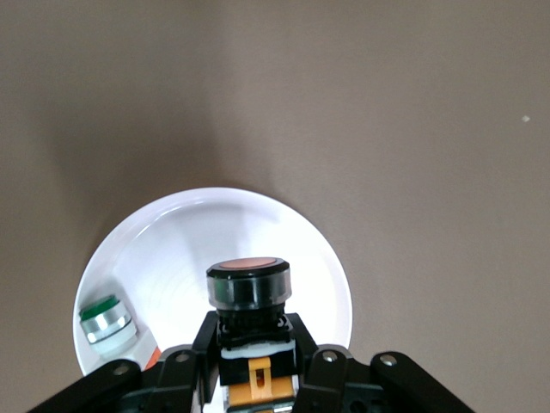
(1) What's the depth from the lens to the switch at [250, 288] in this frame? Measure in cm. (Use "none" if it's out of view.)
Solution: Close to 12.3 cm.
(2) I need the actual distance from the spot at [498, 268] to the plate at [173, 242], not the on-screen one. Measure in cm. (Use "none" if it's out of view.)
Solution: approx 24.8 cm
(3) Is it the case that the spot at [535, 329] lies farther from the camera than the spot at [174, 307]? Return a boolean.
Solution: true
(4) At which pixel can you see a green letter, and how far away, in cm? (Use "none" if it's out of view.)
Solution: none
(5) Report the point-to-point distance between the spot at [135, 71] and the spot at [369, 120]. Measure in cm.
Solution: That's roughly 16.2 cm.
